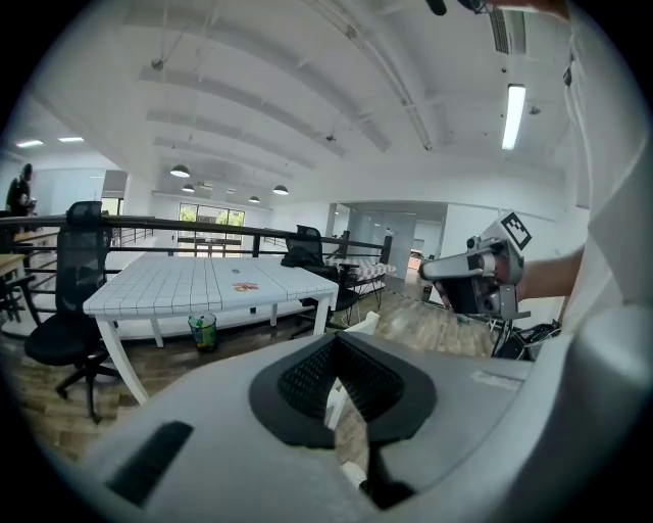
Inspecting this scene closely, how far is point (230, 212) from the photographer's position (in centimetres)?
514.5

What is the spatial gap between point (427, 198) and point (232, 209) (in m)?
6.280

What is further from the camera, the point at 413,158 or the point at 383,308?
the point at 413,158

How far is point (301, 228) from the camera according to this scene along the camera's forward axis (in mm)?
1650

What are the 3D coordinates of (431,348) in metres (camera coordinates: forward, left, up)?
(1.474, -1.183, -1.041)

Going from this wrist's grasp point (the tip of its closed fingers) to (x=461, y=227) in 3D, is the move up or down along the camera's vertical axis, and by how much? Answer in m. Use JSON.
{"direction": "up", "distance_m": 0.701}

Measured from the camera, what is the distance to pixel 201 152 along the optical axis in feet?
11.120

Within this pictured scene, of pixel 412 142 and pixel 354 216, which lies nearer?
pixel 412 142

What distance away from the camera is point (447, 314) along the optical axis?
251.1 centimetres

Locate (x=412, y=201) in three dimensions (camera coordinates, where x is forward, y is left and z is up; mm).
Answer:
(3183, -1898, 1349)

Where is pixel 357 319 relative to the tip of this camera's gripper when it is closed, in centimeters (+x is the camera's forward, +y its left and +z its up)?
(192.8, -37.1, -76.3)

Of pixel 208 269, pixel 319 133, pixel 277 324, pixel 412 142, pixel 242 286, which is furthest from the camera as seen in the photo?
pixel 319 133

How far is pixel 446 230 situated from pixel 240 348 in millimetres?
3767

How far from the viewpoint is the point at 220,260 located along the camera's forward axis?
102.6cm

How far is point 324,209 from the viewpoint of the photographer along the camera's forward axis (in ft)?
16.430

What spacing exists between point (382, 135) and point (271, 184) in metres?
4.687

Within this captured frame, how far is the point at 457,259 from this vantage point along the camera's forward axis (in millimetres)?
166

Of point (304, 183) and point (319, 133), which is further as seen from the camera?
point (304, 183)

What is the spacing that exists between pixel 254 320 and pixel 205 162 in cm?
608.2

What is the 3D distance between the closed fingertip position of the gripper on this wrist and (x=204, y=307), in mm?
619

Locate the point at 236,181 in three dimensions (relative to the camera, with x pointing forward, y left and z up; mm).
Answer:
(5179, 3728, 3137)

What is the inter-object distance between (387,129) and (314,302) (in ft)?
12.540

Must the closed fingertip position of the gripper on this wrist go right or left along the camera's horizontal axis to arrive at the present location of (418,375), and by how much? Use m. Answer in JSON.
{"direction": "right", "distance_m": 0.031}

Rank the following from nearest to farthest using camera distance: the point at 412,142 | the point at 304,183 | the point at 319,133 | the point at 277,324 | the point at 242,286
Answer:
the point at 242,286 → the point at 277,324 → the point at 412,142 → the point at 319,133 → the point at 304,183

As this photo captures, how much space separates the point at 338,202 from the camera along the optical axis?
467.6cm

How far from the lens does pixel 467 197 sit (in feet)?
7.552

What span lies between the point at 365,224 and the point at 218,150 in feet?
18.342
